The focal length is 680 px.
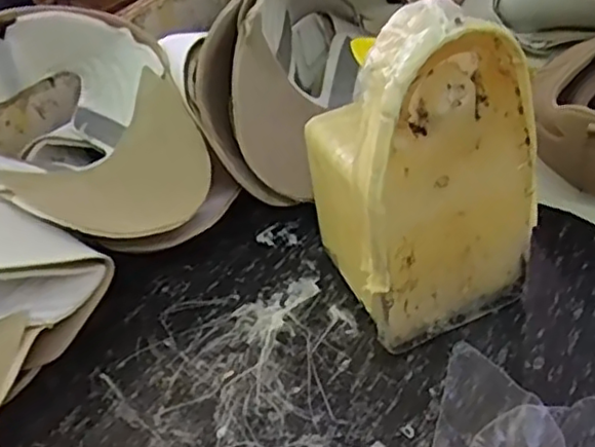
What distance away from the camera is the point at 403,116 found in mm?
338

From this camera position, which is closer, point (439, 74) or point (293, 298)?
point (439, 74)

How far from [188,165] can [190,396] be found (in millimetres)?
168

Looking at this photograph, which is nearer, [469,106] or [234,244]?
[469,106]

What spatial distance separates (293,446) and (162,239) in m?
0.178

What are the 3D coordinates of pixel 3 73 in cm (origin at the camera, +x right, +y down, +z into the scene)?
(-21.5, -11.0, 53.6)

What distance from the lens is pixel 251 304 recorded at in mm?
484

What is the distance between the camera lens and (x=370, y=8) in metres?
0.552

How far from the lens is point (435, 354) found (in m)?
0.431

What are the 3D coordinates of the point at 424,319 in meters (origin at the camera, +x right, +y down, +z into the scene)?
(0.083, 0.063, 0.438)

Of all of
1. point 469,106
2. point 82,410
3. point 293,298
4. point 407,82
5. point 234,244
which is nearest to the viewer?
point 407,82

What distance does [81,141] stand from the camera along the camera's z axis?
1.856ft

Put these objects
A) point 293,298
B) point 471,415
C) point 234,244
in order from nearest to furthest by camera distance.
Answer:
point 471,415, point 293,298, point 234,244

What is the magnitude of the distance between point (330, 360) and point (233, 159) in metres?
0.168

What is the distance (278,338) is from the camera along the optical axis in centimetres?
45.9

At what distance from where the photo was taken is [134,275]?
520 mm

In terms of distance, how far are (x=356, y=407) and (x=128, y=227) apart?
195 millimetres

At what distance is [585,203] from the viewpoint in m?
0.518

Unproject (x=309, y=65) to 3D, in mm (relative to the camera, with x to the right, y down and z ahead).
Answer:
(11, -137, 596)

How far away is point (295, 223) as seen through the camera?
542 mm

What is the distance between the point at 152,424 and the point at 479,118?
0.266 meters

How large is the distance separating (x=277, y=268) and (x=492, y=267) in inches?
6.34

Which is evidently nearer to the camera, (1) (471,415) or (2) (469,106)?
(2) (469,106)
